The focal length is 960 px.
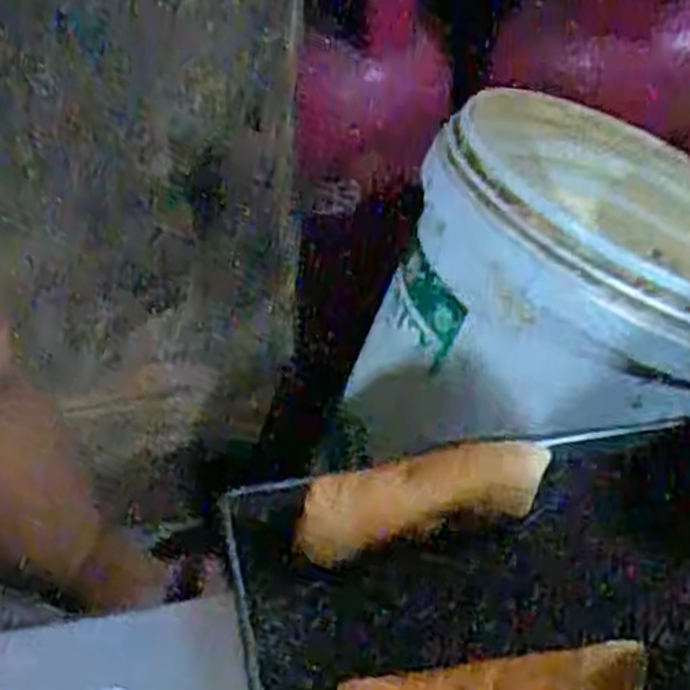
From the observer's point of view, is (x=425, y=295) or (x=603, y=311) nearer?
(x=603, y=311)

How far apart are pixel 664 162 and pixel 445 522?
1.744 feet

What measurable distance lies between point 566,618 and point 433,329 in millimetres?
279

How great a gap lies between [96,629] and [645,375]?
1.263 ft

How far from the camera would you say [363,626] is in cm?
52.8

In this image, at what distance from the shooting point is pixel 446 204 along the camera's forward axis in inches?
27.83

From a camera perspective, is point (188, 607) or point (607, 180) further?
point (607, 180)

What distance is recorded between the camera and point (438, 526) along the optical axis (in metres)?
0.54

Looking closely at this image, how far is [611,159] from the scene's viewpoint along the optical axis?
36.39 inches

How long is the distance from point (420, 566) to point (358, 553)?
0.04 m

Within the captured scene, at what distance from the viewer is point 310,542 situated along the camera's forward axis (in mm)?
553

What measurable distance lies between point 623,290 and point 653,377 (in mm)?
69

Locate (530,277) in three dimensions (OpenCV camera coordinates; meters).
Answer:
(0.124, -0.045, 0.641)

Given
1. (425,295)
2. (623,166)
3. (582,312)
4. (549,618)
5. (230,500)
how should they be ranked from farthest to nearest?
(623,166), (425,295), (582,312), (230,500), (549,618)

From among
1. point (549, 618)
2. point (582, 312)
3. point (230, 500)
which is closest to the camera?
point (549, 618)

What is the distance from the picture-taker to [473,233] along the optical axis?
67.2cm

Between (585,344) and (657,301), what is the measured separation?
0.07 meters

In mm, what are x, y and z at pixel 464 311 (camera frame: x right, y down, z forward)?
(89, -25, 707)

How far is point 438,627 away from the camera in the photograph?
0.52m

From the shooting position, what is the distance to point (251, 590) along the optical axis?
0.55 m

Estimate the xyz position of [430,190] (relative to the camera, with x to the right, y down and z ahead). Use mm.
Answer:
(65, -117, 729)

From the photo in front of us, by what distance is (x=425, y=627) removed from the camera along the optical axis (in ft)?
1.71

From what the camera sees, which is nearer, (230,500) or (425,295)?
(230,500)
